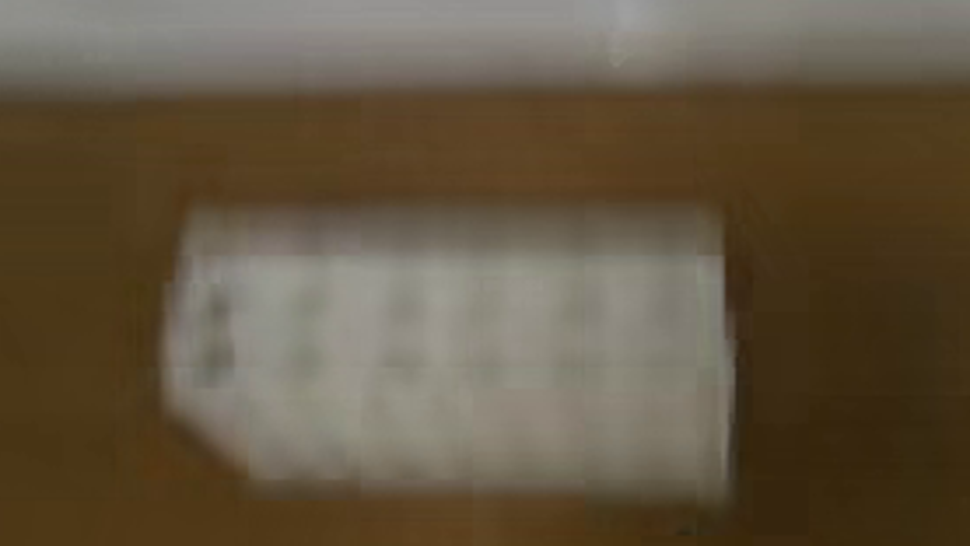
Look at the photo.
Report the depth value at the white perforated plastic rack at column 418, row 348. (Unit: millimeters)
351 mm
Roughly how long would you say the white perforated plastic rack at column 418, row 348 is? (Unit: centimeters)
18 cm
